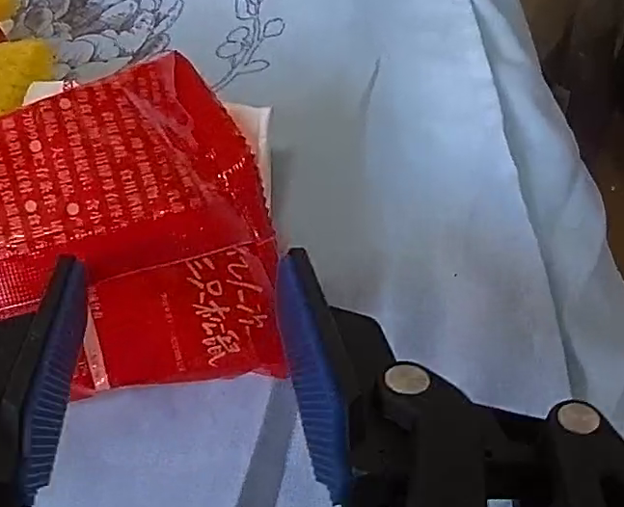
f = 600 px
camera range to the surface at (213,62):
223 millimeters
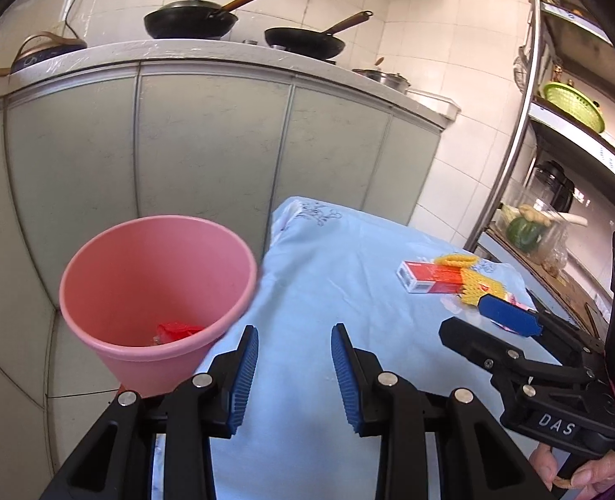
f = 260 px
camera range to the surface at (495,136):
767 millimeters
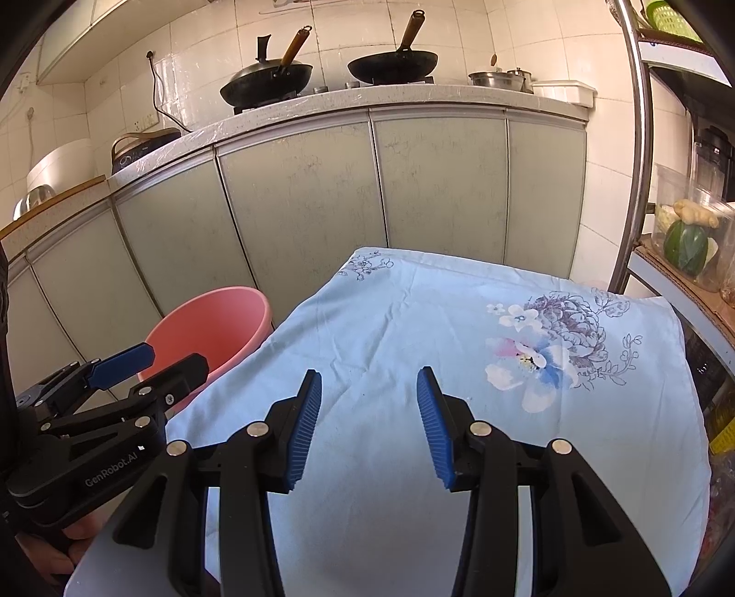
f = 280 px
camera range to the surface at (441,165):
668 millimeters
